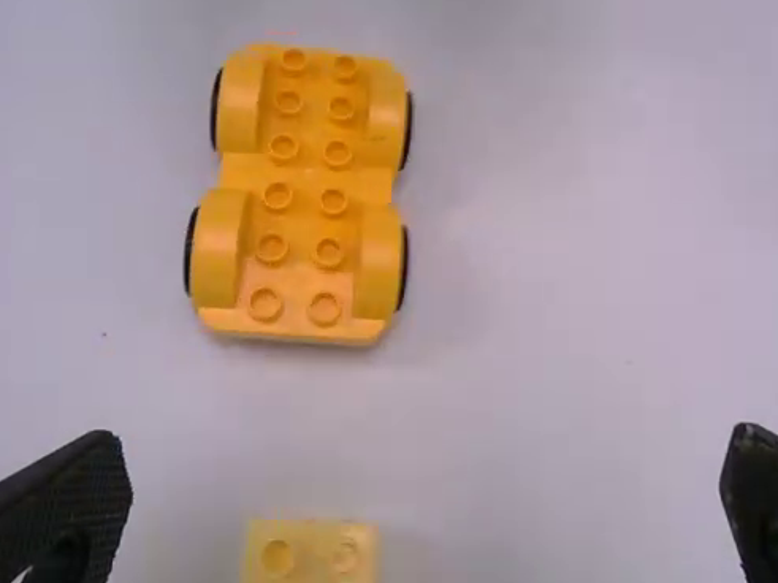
The lateral shift required before the jaws line up with the small yellow block at 309,566 is 2.7 centimetres left.
In the wrist view, the vertical jog that puts the tool tip in line with the small yellow block at 309,566 is 6.2 centimetres down.
The range from the camera to the small yellow block at 309,566 is 14.7 centimetres.
